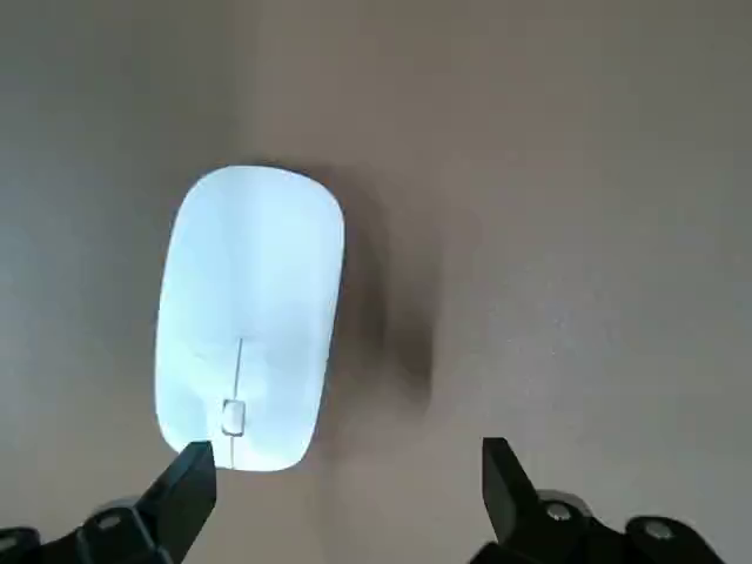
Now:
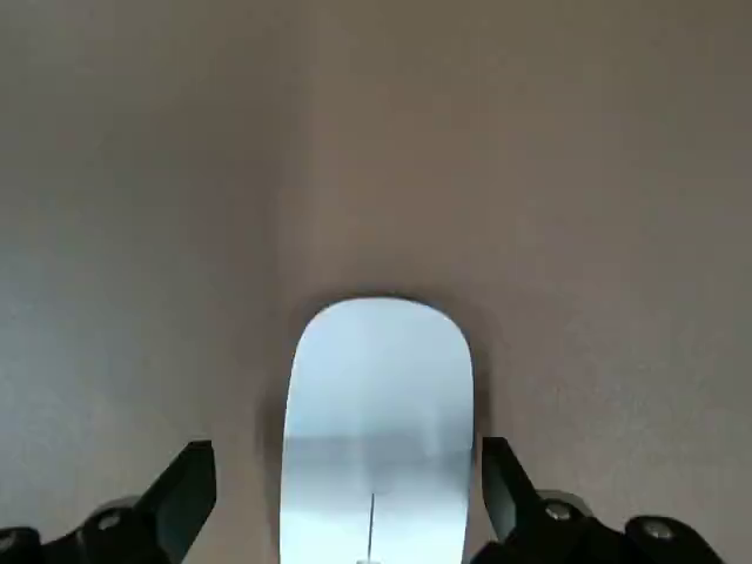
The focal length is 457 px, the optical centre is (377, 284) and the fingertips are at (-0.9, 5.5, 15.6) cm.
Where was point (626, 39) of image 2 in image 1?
out of view
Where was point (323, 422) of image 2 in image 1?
[199, 283]
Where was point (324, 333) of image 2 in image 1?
[207, 197]
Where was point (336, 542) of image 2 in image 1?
[205, 377]
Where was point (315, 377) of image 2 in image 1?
[193, 240]
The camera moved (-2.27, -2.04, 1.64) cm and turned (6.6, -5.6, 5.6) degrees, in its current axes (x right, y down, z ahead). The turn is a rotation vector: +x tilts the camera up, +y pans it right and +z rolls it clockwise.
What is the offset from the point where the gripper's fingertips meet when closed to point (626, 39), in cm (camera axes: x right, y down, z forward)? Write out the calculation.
Match in image 1: out of view, so can't triangulate
Depth by eye ≈ 14.7 cm
Right of the camera = (x - centre x) × depth / focal length = (626 - 377) × 14.7 / 457 = 8.0 cm
Down from the camera = (y - centre y) × depth / focal length = (39 - 284) × 14.7 / 457 = -7.9 cm
Offset = (right, down, depth) - fingertips = (8.0, -7.9, 14.7) - (-0.9, 5.5, 15.6) = (8.9, -13.4, -0.9) cm
Between the fingers? no
